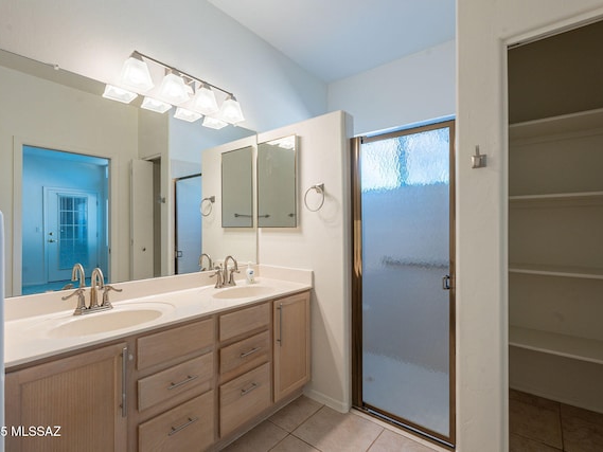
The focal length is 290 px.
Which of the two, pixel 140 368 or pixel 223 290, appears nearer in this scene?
pixel 140 368

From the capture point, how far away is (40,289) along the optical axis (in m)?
1.47

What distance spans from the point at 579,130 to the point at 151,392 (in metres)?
2.83

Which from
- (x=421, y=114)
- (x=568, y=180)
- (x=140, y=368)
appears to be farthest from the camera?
(x=421, y=114)

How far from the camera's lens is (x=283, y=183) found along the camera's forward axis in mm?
2346

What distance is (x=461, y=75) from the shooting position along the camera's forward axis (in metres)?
1.41

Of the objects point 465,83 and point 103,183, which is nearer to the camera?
point 465,83

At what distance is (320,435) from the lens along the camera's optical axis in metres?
1.80

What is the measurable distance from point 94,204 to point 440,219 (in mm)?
2042

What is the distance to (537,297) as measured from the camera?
6.33ft

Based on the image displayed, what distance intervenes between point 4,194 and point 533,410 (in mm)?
3323

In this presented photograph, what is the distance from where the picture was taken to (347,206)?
2.05 meters

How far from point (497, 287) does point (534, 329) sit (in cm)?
100

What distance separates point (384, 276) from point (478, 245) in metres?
0.75

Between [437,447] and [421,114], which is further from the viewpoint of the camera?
[421,114]

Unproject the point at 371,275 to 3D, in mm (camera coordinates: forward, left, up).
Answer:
(2061, -511, -361)

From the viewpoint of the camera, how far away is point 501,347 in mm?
1312

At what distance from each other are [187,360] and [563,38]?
284 centimetres

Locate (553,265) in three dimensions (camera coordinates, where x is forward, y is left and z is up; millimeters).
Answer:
(1867, -1685, -261)

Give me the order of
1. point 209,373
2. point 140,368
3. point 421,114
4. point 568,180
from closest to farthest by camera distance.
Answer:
1. point 140,368
2. point 209,373
3. point 568,180
4. point 421,114

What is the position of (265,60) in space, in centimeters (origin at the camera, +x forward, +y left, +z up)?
(268, 33, 155)

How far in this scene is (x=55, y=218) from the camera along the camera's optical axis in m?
1.52

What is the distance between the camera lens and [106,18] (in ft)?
5.55
